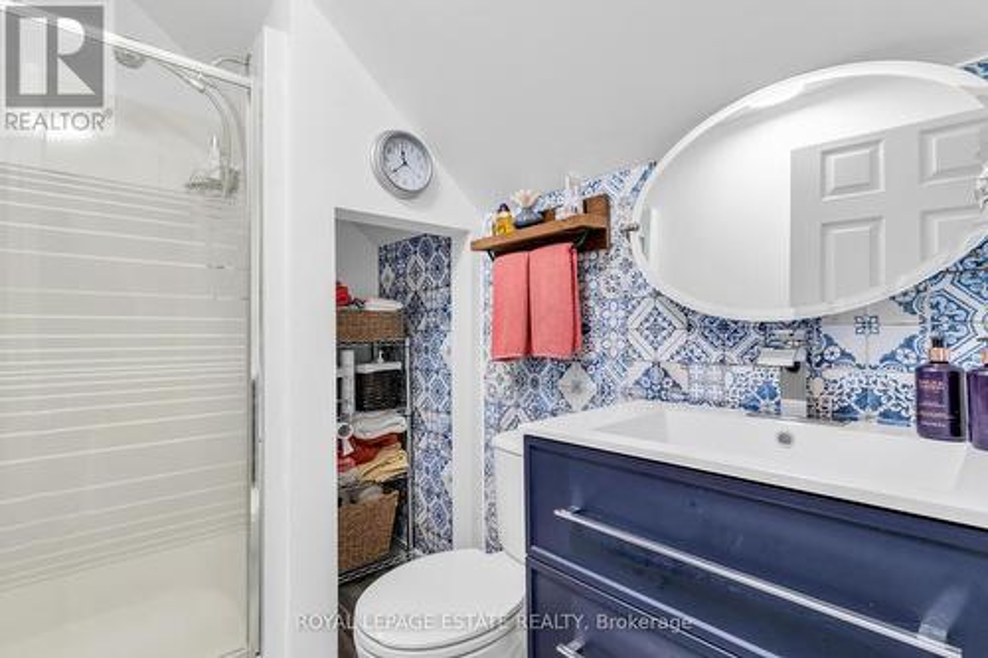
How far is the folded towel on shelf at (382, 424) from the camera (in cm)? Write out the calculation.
Endpoints: (351, 427), (407, 422)
Real span ≈ 25.8 cm
Span in pixels = √((407 - 351)² + (427 - 422)²) = 56 px
Focal length ≈ 460 px
Depth = focal length · real span / span in pixels = 460 · 25.8 / 56 = 211.9 cm
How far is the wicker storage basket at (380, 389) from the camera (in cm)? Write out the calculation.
Endpoints: (354, 386), (405, 386)
Real span ≈ 23.6 cm
Span in pixels = 405 - 354 = 51 px
Depth = focal length · real span / span in pixels = 460 · 23.6 / 51 = 212.9 cm
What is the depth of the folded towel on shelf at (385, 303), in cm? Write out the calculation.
Endpoints: (363, 303), (403, 305)
Real span ≈ 18.2 cm
Span in pixels = √((403 - 363)² + (305 - 303)²) = 40 px
Depth = focal length · real span / span in pixels = 460 · 18.2 / 40 = 209.3 cm
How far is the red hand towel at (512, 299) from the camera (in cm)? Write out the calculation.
Endpoints: (510, 253), (509, 360)
Real span ≈ 36.7 cm
Span in pixels = √((510 - 509)² + (360 - 253)²) = 107 px
Depth = focal length · real span / span in pixels = 460 · 36.7 / 107 = 157.8 cm
